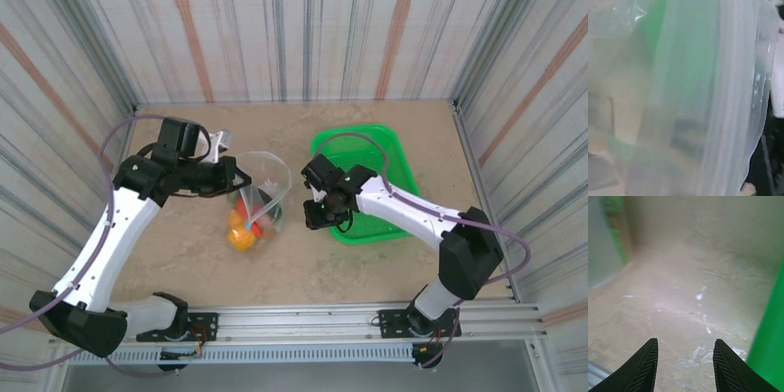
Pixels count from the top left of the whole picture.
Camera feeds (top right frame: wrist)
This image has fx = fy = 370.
Based on this photo, what's the distance between the spot at (773, 159) and the spot at (773, 99)? (in metres) No need to be exact.

0.04

what depth is the spot at (599, 27) at
(in metres) No need to be exact.

0.33

In this picture, how far from the camera is the spot at (628, 57)? (in metres) No need to be exact.

0.34

